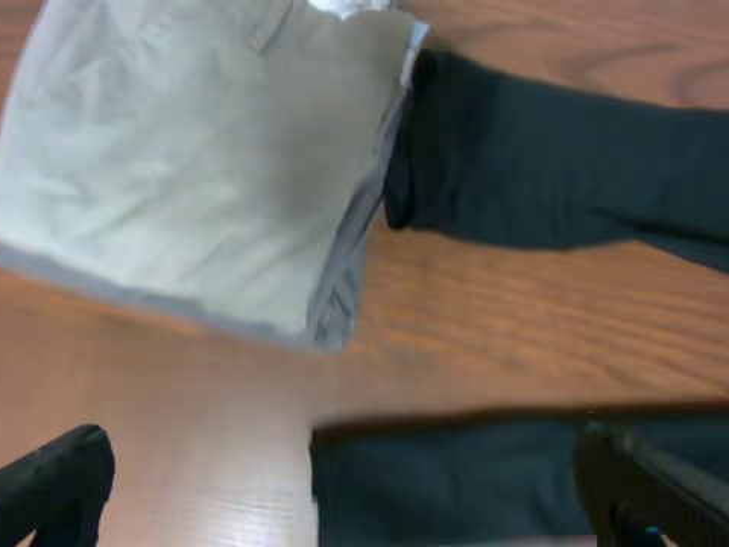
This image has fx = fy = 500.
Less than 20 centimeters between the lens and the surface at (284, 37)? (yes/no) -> No.
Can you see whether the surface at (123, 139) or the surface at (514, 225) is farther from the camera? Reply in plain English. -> Out of the surface at (123, 139) and the surface at (514, 225), the one further from the camera is the surface at (514, 225).
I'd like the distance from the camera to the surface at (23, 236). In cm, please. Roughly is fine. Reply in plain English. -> Seen from the camera, the surface at (23, 236) lies at a depth of 31 centimeters.
